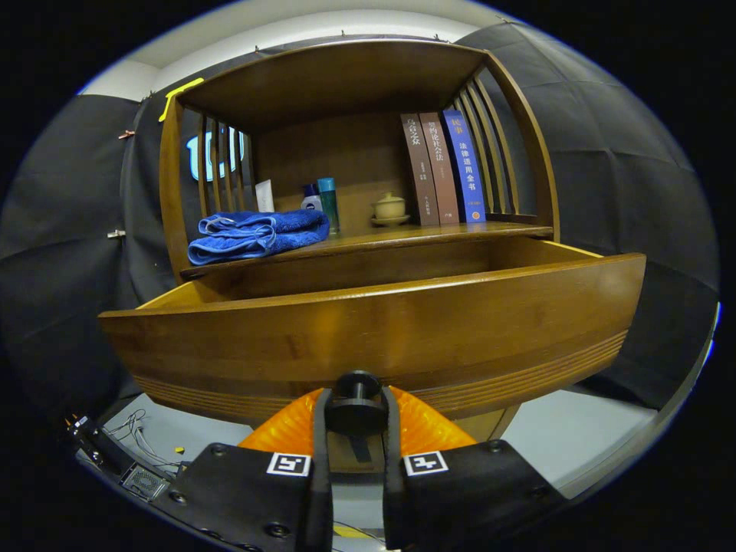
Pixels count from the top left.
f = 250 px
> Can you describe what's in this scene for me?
A wooden cabinet with an open drawer stands in front of black curtains. Its shelf holds a blue towel, a few bottles or tubes, a small lidded cup and three upright books. A black gripper with orange pads is at the front of the drawer.
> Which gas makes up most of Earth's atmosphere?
Nitrogen
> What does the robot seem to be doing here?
Opening or closing a drawer
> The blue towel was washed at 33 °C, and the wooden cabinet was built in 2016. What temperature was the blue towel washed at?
33 °C
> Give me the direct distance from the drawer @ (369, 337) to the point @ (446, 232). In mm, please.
226 mm
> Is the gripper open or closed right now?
Closed around the drawer's knob
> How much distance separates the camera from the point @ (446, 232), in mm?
310 mm
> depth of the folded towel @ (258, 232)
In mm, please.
300 mm
